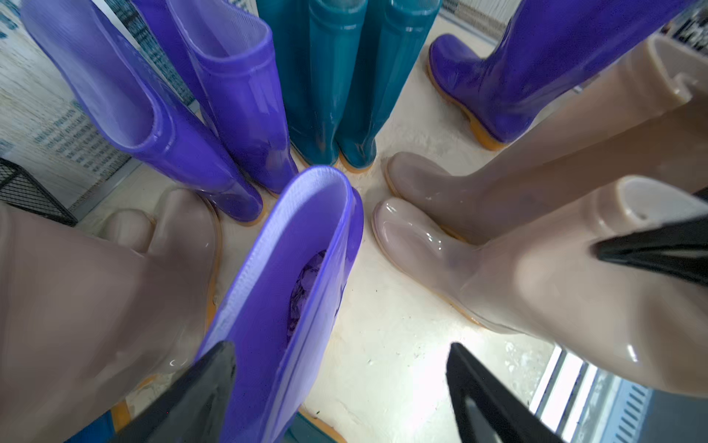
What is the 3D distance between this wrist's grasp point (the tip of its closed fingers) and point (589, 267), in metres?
0.192

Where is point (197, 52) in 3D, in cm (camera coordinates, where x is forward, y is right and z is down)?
(16.4, -9.6, -10.1)

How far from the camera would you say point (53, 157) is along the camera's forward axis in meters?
0.370

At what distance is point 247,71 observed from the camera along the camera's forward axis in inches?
6.88

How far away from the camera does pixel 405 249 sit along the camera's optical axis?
36.4 centimetres

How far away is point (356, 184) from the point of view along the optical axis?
43.5 cm

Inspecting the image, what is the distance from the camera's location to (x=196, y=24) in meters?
0.170

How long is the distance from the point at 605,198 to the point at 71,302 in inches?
13.57

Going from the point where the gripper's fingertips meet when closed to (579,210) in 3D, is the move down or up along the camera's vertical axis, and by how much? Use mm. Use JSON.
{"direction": "up", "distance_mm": 53}

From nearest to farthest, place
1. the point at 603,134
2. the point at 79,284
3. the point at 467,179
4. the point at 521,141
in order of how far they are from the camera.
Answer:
1. the point at 79,284
2. the point at 603,134
3. the point at 521,141
4. the point at 467,179

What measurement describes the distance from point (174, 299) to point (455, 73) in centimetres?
55.3

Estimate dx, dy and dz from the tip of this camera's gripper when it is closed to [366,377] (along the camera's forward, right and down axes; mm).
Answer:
(253, 34, 163)

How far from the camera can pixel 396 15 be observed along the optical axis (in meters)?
0.186

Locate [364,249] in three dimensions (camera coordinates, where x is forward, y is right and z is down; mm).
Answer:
(400, 36, 52)

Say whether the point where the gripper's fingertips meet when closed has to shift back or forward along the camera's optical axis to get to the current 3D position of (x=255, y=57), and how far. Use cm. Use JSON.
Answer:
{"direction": "forward", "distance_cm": 7.2}

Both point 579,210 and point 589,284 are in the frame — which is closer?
point 579,210

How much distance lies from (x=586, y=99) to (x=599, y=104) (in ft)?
0.047

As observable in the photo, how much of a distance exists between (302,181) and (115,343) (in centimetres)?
21.1

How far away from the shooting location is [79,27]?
0.166 metres

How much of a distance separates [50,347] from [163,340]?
0.388 ft

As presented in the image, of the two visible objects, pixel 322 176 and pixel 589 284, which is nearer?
pixel 322 176

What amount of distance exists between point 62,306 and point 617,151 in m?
0.446

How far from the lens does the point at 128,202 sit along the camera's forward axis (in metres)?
0.418

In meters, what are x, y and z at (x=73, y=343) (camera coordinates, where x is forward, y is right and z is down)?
(0.170, -0.185, 0.083)

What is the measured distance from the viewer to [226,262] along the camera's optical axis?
0.394 meters

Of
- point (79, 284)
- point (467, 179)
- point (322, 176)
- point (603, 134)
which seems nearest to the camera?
point (322, 176)

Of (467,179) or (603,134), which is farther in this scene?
(467,179)
